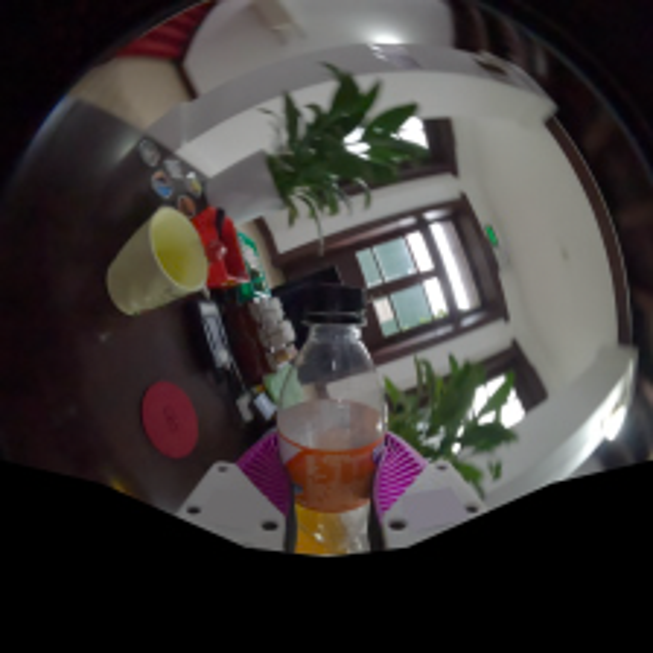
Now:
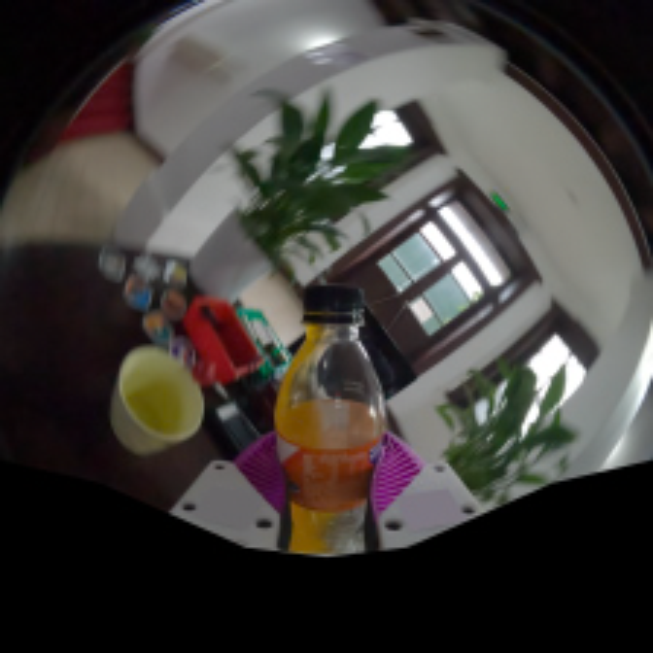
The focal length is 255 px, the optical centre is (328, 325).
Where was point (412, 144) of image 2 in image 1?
[428, 156]
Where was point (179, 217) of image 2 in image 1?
[195, 149]
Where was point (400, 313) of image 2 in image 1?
[363, 307]
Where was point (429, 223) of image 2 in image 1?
[417, 232]
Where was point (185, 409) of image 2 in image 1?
[186, 277]
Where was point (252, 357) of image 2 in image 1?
[241, 272]
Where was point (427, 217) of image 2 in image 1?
[417, 226]
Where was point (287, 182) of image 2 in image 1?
[317, 143]
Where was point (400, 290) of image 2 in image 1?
[370, 285]
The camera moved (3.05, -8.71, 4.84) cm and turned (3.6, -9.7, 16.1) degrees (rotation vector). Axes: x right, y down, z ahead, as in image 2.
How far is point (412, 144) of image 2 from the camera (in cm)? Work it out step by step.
Same point in image 1: (428, 156)
Lens distortion: too large to triangulate
Estimated depth ~ 282.9 cm
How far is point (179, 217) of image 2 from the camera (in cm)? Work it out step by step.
Same point in image 1: (195, 149)
Lens distortion: too large to triangulate
Estimated depth ~ 103.5 cm
